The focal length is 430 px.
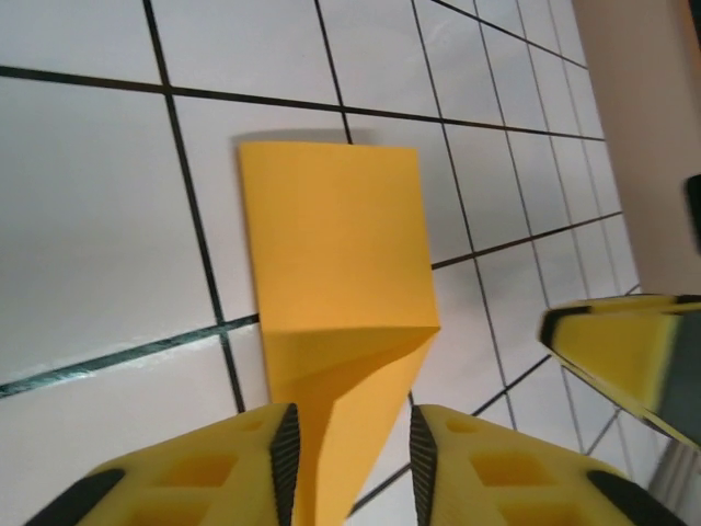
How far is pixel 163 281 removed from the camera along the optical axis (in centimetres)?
16.4

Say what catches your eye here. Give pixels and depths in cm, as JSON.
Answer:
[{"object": "paper", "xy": [340, 285], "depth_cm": 21.3}]

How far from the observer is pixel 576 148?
50.3 cm

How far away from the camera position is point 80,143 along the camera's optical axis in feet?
0.50

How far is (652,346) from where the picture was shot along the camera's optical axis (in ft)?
0.50

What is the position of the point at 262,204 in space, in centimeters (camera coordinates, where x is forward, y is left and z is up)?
(19.7, 3.9, 2.8)

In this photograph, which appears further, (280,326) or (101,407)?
(280,326)

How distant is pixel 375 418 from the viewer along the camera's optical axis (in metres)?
0.20

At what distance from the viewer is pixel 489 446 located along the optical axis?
0.07m

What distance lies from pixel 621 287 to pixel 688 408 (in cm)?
43.8

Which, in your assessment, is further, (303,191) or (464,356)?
(464,356)

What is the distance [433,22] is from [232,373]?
0.30 m

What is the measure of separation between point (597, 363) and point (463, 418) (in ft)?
0.37

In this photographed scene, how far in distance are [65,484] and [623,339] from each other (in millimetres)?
196

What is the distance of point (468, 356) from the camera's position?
0.944 ft

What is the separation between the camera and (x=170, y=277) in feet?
0.54

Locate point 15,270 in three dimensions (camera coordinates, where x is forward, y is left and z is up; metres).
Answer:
(0.134, 0.104, -0.001)

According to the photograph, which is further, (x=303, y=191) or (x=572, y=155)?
(x=572, y=155)
